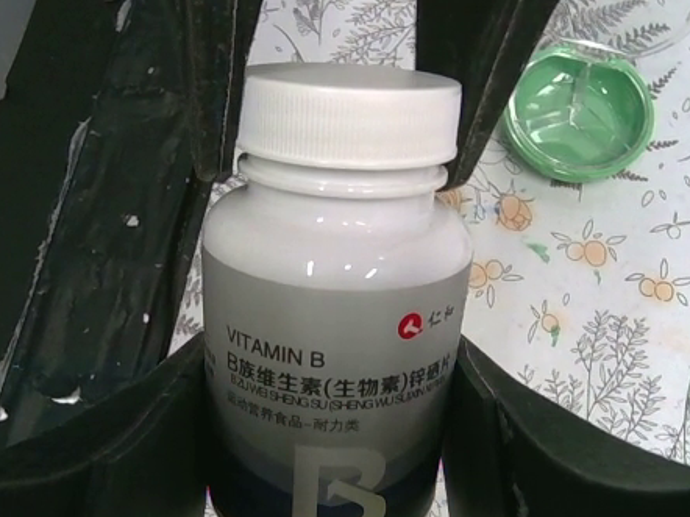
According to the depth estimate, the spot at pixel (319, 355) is 0.097m from the camera.
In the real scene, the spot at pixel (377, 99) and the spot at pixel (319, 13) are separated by 0.282m, point to point.
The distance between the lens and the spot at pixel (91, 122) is 0.331m.
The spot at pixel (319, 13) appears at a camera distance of 0.346m.
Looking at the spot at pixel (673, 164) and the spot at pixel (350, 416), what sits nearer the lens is the spot at pixel (350, 416).
